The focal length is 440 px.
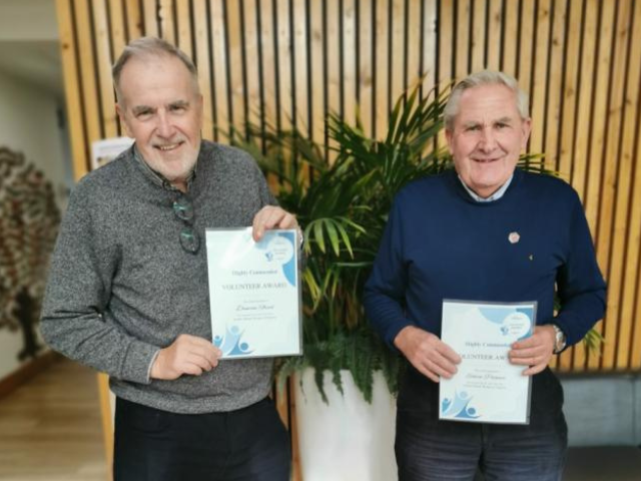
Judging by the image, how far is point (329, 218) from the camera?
62.1 inches

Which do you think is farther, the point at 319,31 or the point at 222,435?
the point at 319,31

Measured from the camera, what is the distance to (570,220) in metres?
1.13

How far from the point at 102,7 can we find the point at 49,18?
1.59 m

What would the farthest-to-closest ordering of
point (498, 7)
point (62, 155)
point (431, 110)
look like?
1. point (62, 155)
2. point (498, 7)
3. point (431, 110)

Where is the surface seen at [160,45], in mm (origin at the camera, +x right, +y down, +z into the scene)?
(-353, -430, 971)

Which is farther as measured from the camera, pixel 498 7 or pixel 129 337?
pixel 498 7

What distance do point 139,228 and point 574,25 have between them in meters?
2.27

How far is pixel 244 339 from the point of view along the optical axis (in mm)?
1060

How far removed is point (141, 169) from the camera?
1.02 meters

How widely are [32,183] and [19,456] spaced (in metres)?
2.68

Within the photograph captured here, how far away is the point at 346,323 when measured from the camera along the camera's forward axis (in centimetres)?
200

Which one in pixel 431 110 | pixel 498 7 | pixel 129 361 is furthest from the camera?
pixel 498 7

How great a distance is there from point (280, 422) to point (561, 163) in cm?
195

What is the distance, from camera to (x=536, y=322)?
1.13 meters

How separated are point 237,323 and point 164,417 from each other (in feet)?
0.94

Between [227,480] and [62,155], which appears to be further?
[62,155]

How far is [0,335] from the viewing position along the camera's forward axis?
12.9 feet

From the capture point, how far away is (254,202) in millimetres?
1141

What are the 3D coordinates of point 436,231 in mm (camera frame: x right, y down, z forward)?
(303, -22, 1143)

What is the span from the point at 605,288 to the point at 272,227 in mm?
908

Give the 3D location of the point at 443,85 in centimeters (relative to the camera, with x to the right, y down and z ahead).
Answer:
(63, -79, 223)

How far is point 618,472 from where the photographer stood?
1.91m
